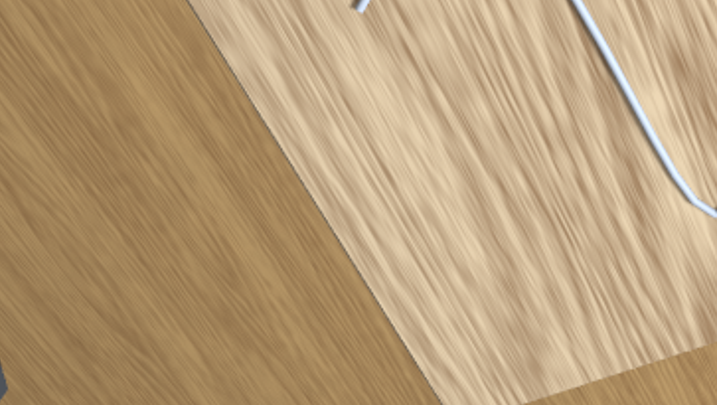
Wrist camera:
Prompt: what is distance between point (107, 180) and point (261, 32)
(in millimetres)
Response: I'd say 1233mm.

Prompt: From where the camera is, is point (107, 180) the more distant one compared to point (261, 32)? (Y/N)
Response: Y

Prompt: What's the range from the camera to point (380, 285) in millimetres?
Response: 466mm or so.

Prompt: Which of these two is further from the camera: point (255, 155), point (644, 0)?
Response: My answer is point (255, 155).

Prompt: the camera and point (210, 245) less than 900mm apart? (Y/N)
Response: N

